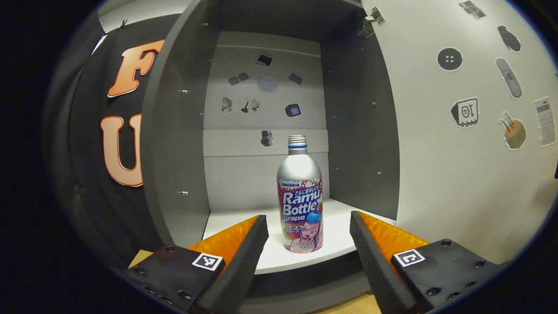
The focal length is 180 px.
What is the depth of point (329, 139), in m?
0.503
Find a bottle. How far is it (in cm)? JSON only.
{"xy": [299, 194], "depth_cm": 21.2}
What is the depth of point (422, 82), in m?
0.219
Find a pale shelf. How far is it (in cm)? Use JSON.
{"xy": [339, 244], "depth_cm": 22.6}
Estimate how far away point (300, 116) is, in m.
0.497
